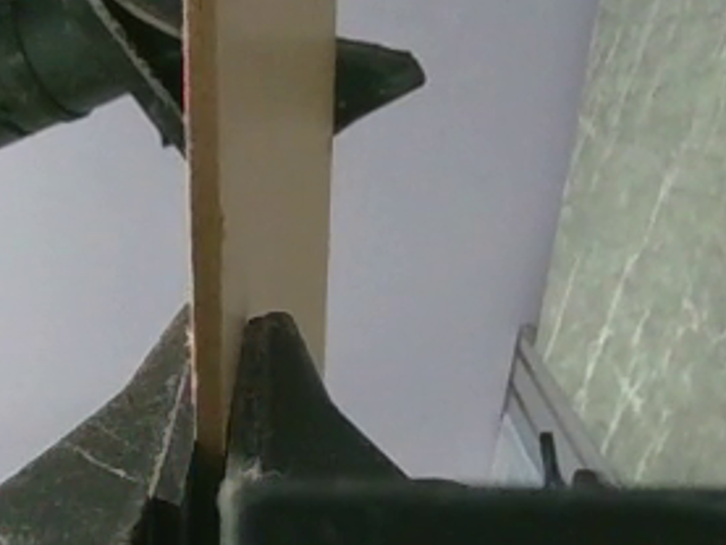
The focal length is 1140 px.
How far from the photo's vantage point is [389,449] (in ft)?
3.063

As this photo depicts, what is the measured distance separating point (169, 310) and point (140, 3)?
20.79 inches

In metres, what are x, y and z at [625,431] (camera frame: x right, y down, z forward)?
(0.152, 0.091, 0.686)

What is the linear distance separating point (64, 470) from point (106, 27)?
0.322m

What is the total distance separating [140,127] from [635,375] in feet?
1.278

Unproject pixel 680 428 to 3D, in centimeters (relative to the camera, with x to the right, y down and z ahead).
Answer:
(16.4, 8.0, 61.4)

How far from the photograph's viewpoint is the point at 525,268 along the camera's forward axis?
895mm

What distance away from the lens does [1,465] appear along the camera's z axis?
90.1 centimetres

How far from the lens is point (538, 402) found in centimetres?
84.2

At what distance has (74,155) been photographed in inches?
32.51

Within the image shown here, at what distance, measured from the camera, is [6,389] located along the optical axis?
0.882m

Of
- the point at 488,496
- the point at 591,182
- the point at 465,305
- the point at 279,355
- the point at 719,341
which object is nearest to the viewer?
the point at 488,496

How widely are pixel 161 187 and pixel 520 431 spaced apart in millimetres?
327

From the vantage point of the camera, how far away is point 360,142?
849mm

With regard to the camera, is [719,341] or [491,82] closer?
[719,341]

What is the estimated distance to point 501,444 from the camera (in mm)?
919

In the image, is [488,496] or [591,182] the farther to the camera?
[591,182]

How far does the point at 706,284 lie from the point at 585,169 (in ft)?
0.744

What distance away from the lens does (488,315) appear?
35.60 inches

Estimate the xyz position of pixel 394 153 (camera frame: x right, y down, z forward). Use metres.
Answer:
(0.022, -0.090, 0.854)

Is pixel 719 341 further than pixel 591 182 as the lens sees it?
No

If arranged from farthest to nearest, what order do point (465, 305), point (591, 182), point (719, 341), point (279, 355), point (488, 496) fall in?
point (465, 305), point (591, 182), point (719, 341), point (279, 355), point (488, 496)

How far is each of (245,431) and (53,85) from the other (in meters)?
0.351
